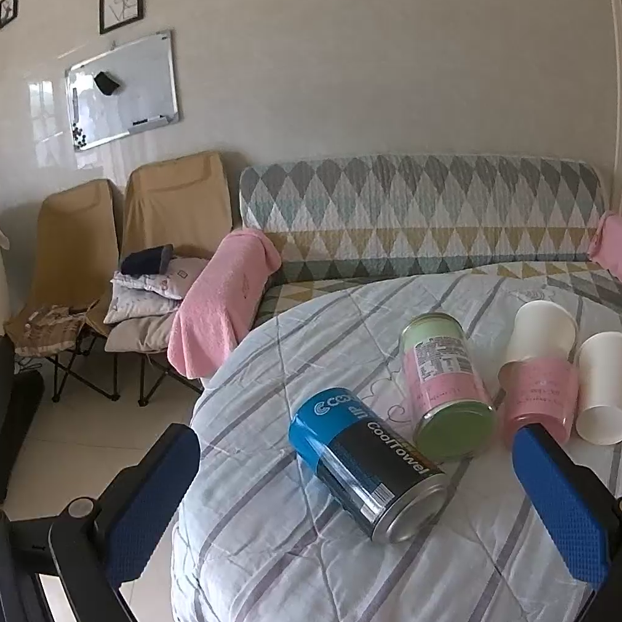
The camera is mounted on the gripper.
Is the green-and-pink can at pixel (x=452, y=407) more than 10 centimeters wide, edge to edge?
No

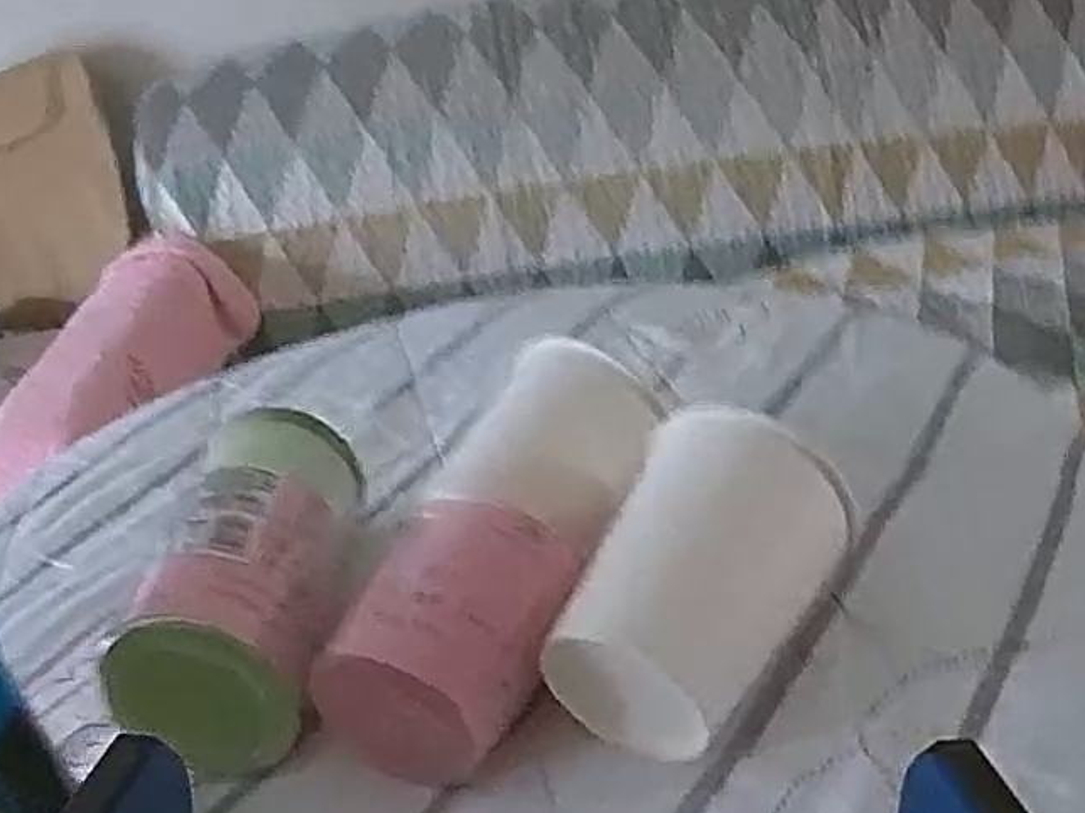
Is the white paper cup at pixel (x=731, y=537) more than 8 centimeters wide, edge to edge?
No

